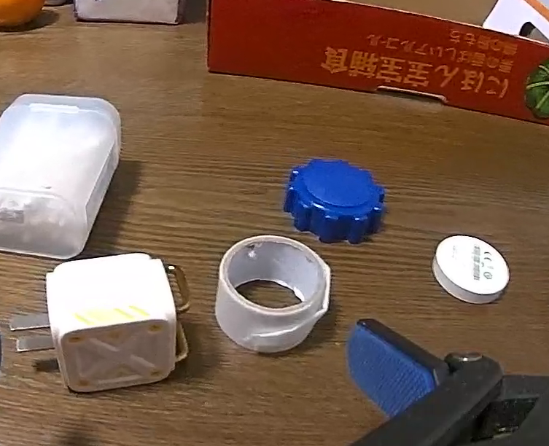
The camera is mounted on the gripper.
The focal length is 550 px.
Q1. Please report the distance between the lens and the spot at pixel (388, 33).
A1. 0.371 meters.

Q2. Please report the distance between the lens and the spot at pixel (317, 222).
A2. 0.269 meters.

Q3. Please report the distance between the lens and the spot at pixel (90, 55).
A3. 0.402 meters.

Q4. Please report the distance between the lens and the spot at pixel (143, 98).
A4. 0.357 meters.

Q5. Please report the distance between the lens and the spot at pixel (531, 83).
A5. 0.392 meters.

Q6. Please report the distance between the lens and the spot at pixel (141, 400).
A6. 0.190 meters.

